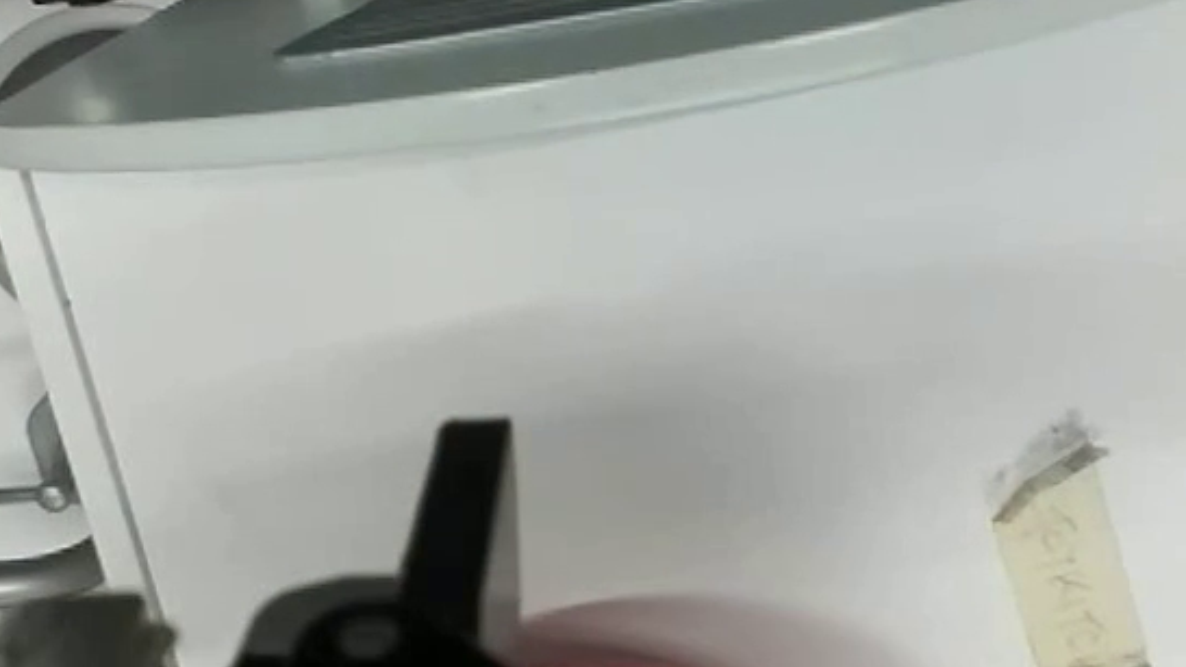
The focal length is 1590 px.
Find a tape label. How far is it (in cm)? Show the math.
Pixel: (1089, 633)
Opposite edges: (1026, 641), (1135, 614)
Apparent size = sqrt((1135 - 1026)^2 + (641 - 614)^2) = 112 px
True size: about 2.4 cm
Depth = focal length * true size / apparent size = 1590 * 2.4 / 112 = 34.1 cm
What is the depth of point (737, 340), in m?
0.328
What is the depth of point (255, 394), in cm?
33.8
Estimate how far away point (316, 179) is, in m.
0.320
